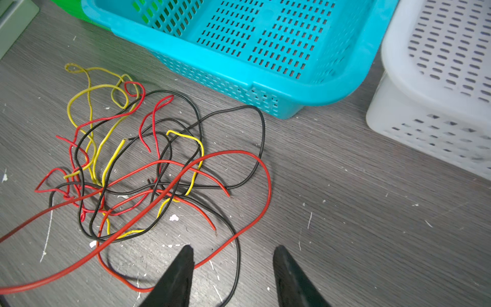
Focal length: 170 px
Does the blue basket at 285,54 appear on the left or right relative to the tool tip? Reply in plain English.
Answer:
Relative to my fingers, the blue basket at 285,54 is on my right.
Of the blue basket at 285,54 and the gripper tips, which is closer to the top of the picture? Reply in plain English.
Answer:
The blue basket at 285,54 is nearer the top of the picture than the gripper tips.
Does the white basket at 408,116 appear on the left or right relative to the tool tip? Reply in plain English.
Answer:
From the hand's current position, the white basket at 408,116 is to the right.
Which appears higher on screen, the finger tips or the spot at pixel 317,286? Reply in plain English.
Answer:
In the image, the finger tips appear higher than the spot at pixel 317,286.
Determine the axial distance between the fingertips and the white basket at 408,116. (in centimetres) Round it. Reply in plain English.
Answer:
Looking down the gripper's axis, the fingertips are behind the white basket at 408,116 by 7 centimetres.
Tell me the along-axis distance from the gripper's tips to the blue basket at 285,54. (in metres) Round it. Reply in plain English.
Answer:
The axial distance from the jaws to the blue basket at 285,54 is 0.20 metres.
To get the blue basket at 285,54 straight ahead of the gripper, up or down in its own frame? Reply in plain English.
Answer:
In the gripper's frame, the vertical direction toward the blue basket at 285,54 is up.
